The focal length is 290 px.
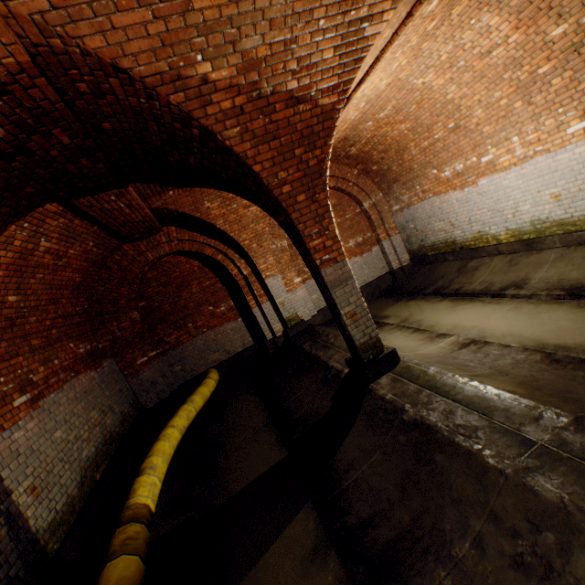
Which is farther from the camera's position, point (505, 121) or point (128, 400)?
point (128, 400)

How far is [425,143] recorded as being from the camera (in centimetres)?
725

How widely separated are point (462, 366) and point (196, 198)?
6140 millimetres

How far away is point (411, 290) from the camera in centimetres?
875

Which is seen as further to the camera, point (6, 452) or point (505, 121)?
point (505, 121)

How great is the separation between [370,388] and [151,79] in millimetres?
4337

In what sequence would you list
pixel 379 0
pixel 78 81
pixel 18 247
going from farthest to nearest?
1. pixel 18 247
2. pixel 379 0
3. pixel 78 81

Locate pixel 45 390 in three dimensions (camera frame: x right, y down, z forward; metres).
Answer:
(-3.99, 1.58, 4.71)

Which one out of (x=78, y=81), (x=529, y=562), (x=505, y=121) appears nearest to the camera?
(x=529, y=562)

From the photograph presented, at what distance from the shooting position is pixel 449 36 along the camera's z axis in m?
4.69

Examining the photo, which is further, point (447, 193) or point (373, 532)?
point (447, 193)

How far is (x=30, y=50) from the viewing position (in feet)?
6.94

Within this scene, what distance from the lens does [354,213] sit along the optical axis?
1012 cm

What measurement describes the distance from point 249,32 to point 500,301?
243 inches

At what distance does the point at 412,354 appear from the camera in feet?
16.1

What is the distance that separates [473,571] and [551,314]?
4.26 meters

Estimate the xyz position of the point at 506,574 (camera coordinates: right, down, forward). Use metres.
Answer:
(1.41, 1.86, 1.93)

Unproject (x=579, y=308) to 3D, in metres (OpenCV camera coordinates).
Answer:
(4.46, 0.25, 4.55)

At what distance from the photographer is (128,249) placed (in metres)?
7.83

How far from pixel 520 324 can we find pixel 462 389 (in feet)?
8.13

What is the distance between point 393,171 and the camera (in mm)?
8734

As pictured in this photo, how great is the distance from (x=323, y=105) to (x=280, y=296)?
574cm

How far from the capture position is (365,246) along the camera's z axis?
10242 mm
